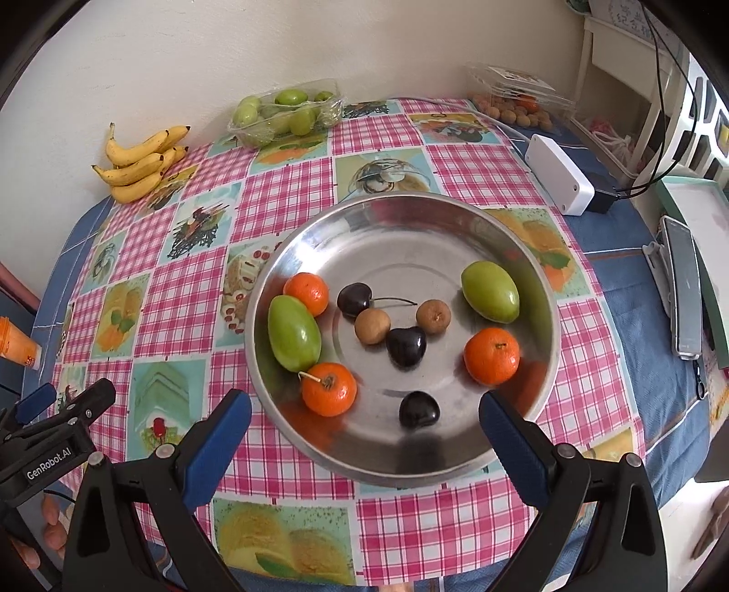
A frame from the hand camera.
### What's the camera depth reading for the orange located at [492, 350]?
about 0.170 m

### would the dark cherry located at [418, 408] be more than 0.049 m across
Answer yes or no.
no

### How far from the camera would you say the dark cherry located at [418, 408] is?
about 0.174 m

